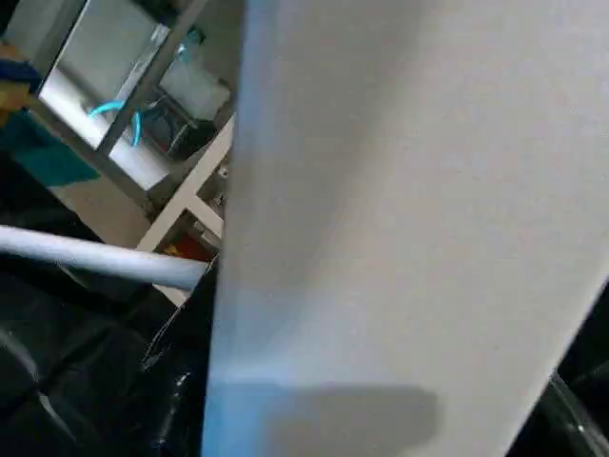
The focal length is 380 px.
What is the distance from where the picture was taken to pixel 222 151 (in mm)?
1317

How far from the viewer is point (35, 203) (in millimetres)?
556

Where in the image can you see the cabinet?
(191, 205)
